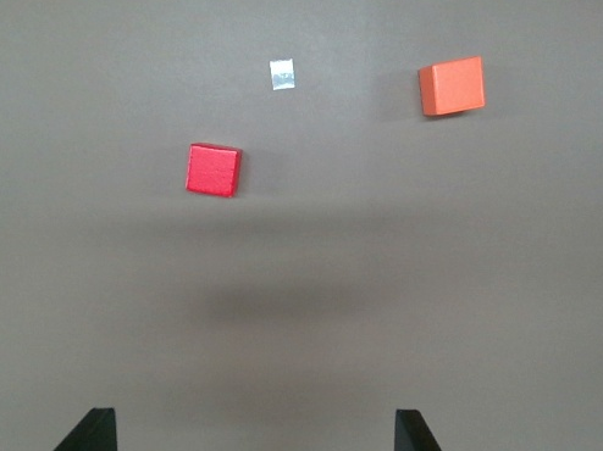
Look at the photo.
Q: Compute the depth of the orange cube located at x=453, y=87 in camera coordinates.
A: around 47.4 cm
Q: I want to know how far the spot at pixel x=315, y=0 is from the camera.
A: around 49.2 cm
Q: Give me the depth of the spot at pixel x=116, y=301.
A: around 55.2 cm
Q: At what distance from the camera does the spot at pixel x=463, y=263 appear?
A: around 55.9 cm
